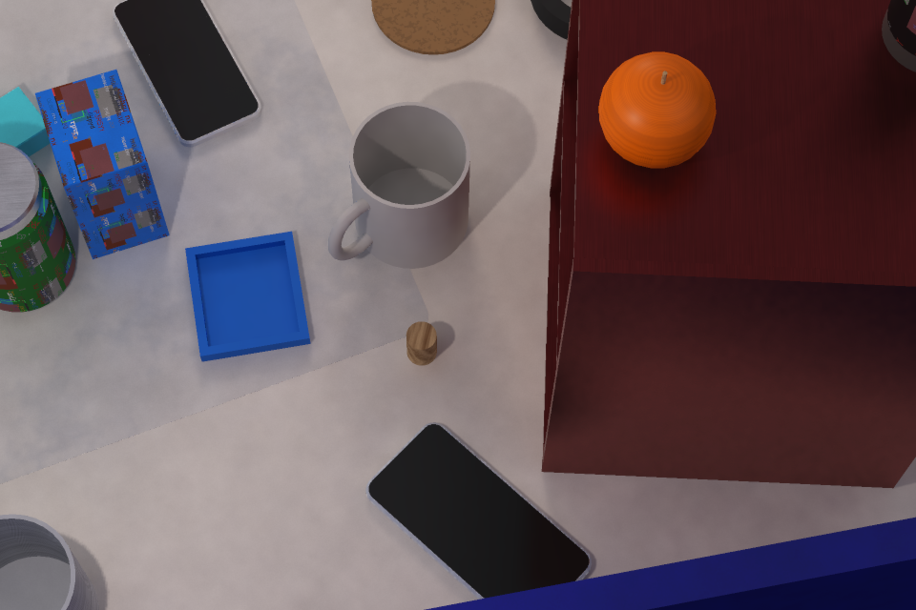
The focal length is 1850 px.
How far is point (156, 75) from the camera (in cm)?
146.6
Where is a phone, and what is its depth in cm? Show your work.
Pixel: (472, 518)
Opposite edges: (443, 567), (513, 487)
Span in the image = √((513 − 443)² + (567 − 487)²) = 106 px
Physical span ≈ 7.8 cm
Depth = focal length × physical span / span in the image = 1850 × 7.8 / 106 = 136.1 cm
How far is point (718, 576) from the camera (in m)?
0.885
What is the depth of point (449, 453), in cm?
134.0
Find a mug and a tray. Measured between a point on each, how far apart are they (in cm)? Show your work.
Mug: at (406, 173), depth ≈ 143.7 cm
Tray: at (247, 296), depth ≈ 139.4 cm
Gap in the image plane ≈ 15.3 cm
Depth gap = 143.7 − 139.4 = 4.3 cm
Distance = √(gap in the image plane² + depth gap²) = √(15.3² + 4.3²) = 15.9 cm
